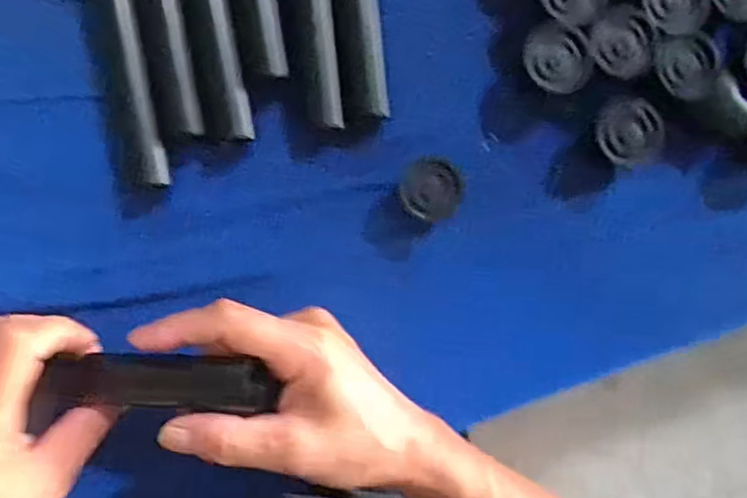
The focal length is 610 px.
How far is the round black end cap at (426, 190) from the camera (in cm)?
34.5
